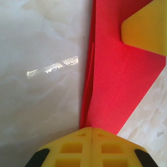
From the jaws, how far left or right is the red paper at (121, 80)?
About 2.3 centimeters to the right.
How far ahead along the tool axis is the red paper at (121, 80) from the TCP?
Roughly 2.9 centimeters ahead of the tips.
